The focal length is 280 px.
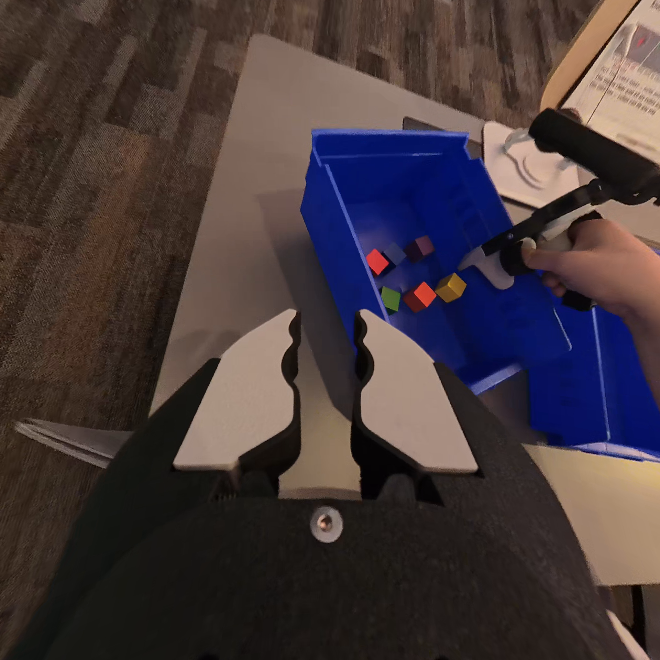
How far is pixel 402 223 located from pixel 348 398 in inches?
10.17

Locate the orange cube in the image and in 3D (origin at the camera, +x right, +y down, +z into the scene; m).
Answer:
[421, 294], at (0.113, -0.044, 0.343)

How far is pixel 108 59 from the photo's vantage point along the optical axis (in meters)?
1.175

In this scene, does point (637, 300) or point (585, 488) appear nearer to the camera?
point (637, 300)

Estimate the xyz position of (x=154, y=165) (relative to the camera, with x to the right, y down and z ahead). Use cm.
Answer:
(-70.0, -65.5, 110.5)

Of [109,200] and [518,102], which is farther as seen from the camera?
[518,102]

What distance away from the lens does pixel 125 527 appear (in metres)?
0.052

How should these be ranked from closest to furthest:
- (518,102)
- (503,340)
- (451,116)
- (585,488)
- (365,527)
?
(365,527), (503,340), (585,488), (451,116), (518,102)

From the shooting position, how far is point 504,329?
1.129 ft

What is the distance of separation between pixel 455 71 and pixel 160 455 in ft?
8.309

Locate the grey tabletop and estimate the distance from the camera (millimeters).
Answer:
[250, 178], 379 millimeters

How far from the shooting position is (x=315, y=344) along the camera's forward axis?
34.7 centimetres

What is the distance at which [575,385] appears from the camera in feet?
1.134

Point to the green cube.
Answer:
(389, 299)

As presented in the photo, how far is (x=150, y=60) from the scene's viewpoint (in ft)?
4.014

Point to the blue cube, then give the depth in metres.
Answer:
[394,253], 0.346 metres

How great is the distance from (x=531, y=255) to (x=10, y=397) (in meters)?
1.298

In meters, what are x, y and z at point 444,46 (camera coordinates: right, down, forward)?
(0.744, -1.847, 1.803)

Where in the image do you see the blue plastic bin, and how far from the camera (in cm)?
[399,150], 31.3 cm

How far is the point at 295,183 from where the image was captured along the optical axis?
1.297 feet

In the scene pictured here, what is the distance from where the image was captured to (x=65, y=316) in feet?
2.954

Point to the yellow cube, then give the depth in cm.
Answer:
[451,287], 36.1 cm

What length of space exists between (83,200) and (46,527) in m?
1.047
